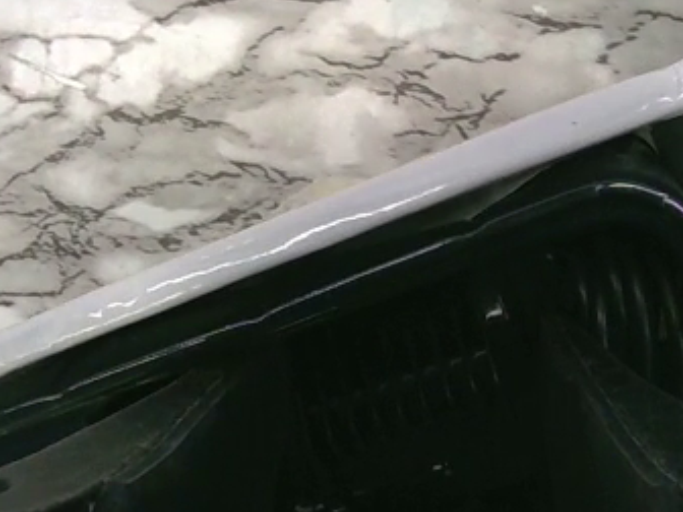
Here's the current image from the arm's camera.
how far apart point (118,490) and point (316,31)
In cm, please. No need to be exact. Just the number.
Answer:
11
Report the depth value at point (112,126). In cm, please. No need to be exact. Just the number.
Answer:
17
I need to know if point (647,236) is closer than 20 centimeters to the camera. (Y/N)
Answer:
Y
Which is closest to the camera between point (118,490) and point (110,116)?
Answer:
point (118,490)
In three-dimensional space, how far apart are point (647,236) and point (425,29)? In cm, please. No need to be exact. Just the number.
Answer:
6
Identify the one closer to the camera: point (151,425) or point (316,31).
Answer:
point (151,425)
